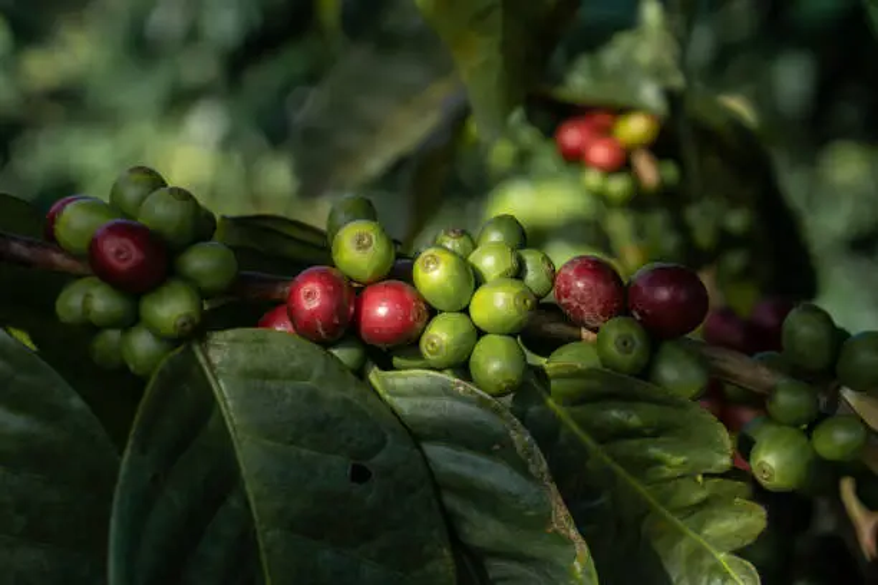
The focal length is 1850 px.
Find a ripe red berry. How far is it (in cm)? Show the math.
Location: (128, 257)
Edge pixels: (95, 235), (164, 280)
Size in pixels = √((164 - 95)² + (280 - 235)²) = 82 px
Actual size ≈ 1.6 cm
Distance = focal length × actual size / size in pixels = 1850 × 1.6 / 82 = 36.1 cm
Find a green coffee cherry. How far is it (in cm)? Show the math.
Location: (502, 306)
Edge pixels: (469, 314), (535, 297)
Size in pixels = √((535 - 469)² + (314 - 297)²) = 68 px
Actual size ≈ 1.4 cm
Distance = focal length × actual size / size in pixels = 1850 × 1.4 / 68 = 38.1 cm
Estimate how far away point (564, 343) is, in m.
0.41
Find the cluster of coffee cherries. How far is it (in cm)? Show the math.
Location: (421, 301)
Edge pixels: (291, 287), (535, 304)
Size in pixels = √((535 - 291)² + (304 - 287)²) = 245 px
Actual size ≈ 5.1 cm
Distance = focal length × actual size / size in pixels = 1850 × 5.1 / 245 = 38.5 cm
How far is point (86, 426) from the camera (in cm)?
35.4
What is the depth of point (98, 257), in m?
0.37
